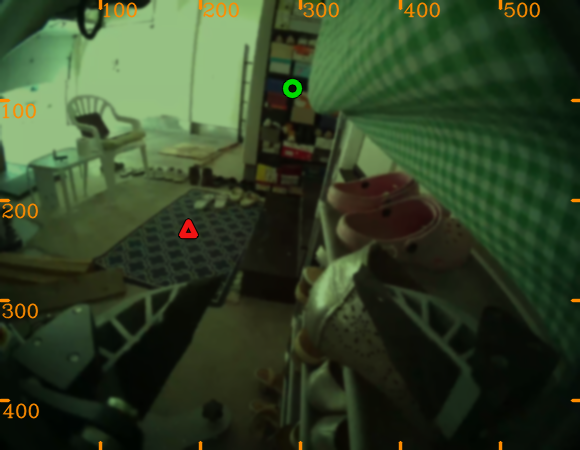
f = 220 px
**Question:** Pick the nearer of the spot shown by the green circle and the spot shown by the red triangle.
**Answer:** spot shown by the red triangle

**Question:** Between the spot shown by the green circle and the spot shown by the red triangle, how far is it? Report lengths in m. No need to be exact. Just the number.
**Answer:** 1.4

